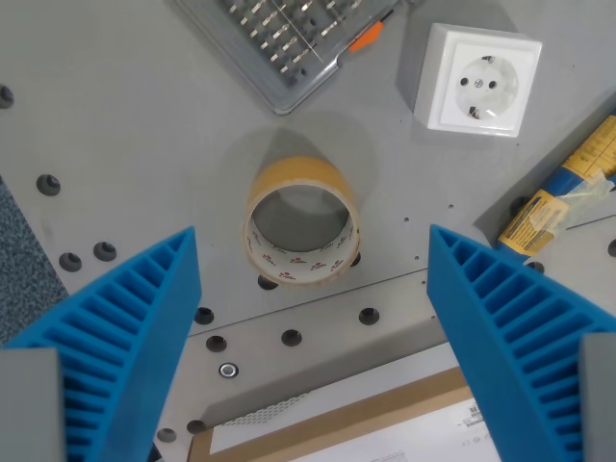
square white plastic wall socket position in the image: (478, 78)
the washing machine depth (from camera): not in the image
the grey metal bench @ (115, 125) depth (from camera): 424 millimetres
